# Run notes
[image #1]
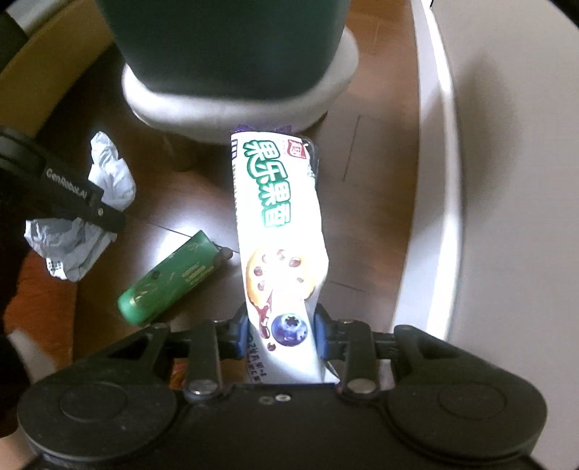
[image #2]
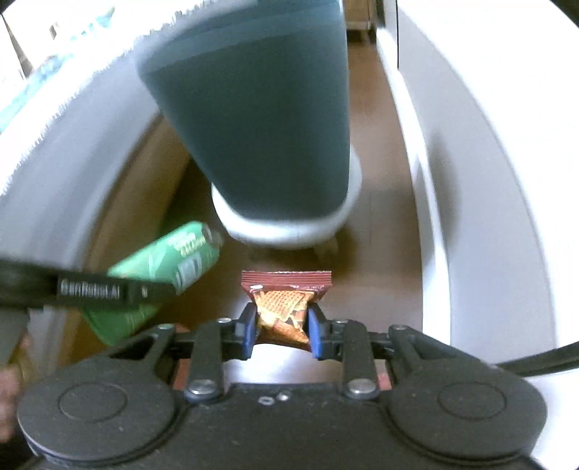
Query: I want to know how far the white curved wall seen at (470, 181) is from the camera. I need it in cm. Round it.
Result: About 25cm.
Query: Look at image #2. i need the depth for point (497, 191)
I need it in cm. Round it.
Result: Roughly 19cm.
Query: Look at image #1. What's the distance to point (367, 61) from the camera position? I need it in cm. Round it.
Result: The camera is 46cm from point (367, 61).
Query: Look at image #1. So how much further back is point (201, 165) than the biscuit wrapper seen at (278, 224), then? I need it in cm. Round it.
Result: 27cm, approximately.
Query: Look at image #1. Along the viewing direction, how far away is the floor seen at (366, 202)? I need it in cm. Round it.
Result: 37cm.
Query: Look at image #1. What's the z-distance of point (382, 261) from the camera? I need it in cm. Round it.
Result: Its depth is about 35cm.
